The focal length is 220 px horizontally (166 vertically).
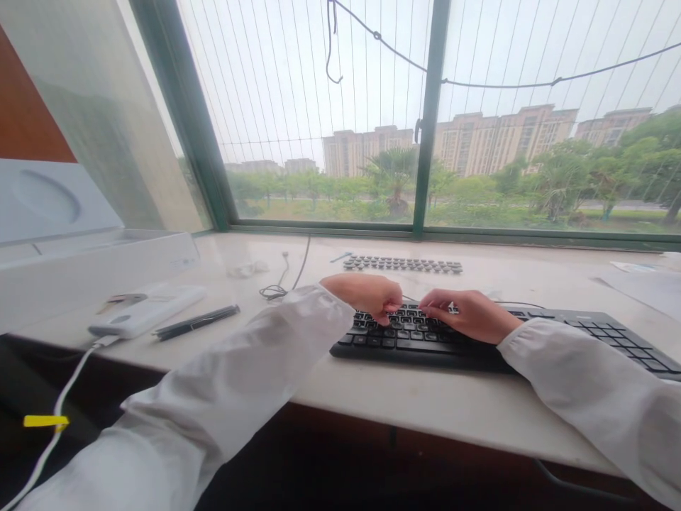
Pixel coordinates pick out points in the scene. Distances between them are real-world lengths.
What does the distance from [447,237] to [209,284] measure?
0.78 metres

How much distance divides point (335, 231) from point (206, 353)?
2.744ft

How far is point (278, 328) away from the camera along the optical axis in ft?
0.76

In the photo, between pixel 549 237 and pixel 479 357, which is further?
pixel 549 237

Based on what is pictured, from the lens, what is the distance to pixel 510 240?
0.73 metres

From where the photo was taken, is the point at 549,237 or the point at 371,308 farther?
the point at 549,237

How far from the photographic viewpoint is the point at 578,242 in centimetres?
66.2

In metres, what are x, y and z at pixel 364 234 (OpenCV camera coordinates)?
(0.114, -0.128, 0.996)

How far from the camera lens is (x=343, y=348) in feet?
0.97

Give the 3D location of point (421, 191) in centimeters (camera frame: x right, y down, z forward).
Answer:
(28.0, -29.4, 72.6)

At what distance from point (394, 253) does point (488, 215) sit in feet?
17.61

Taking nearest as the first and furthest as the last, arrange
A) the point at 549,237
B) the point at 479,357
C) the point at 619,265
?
the point at 479,357
the point at 619,265
the point at 549,237

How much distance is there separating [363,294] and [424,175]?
26.05 inches

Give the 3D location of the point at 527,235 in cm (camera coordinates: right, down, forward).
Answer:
(67.0, -9.3, 69.7)

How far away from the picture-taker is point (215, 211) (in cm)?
112.9

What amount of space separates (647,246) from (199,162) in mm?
1728

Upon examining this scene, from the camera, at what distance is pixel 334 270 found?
1.934 feet

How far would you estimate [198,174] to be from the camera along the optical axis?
104.1cm

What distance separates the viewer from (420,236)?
815 millimetres

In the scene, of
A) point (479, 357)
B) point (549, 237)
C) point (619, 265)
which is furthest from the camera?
point (549, 237)

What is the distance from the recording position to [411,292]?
18.03 inches

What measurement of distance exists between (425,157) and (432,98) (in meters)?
0.21

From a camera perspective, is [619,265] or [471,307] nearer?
[471,307]
